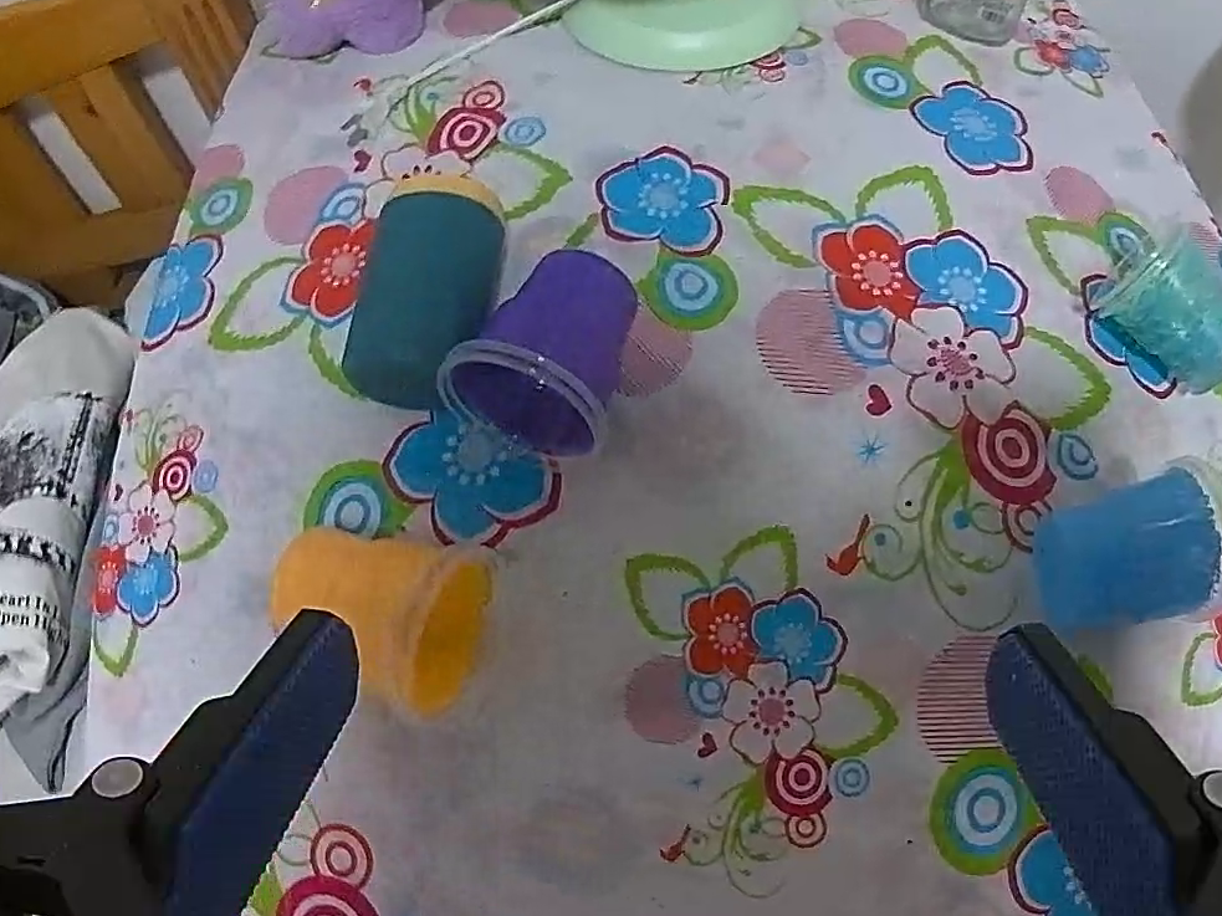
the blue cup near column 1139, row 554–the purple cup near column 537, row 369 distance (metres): 0.259
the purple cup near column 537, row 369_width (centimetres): 6.0
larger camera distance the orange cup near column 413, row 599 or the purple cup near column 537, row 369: purple cup
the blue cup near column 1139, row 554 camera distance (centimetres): 26.9
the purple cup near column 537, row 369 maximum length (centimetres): 9.3
